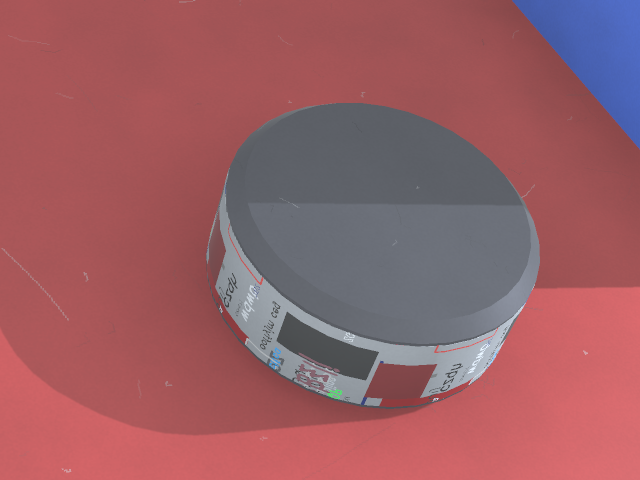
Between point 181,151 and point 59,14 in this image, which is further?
point 59,14

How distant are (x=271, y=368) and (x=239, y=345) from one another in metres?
0.013

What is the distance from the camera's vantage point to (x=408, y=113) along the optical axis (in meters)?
0.382

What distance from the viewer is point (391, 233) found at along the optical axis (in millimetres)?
348

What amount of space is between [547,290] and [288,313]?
0.325 ft

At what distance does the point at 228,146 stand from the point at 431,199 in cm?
7.5

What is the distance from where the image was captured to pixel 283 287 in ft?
1.086

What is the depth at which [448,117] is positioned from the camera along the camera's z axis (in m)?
0.442

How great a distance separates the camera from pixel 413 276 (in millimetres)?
340

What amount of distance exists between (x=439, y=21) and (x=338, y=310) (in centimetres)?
17.9

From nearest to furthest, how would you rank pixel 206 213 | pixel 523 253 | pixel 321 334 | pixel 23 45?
pixel 321 334
pixel 523 253
pixel 206 213
pixel 23 45

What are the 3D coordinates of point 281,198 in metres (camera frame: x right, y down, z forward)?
(-0.010, -0.010, 0.347)

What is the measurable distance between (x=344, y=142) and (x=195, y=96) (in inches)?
2.75

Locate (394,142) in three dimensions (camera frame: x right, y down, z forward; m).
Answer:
(0.020, -0.026, 0.372)

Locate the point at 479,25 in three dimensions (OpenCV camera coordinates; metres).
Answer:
(0.056, -0.075, 0.481)

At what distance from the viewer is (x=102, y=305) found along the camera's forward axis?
0.354 metres

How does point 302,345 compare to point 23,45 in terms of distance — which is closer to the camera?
point 302,345

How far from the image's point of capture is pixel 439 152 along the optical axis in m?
0.374

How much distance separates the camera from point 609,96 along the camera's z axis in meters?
0.463

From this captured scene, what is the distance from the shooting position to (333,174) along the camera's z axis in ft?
1.173

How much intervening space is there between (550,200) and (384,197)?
0.292 ft

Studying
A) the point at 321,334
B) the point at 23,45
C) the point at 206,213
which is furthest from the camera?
the point at 23,45
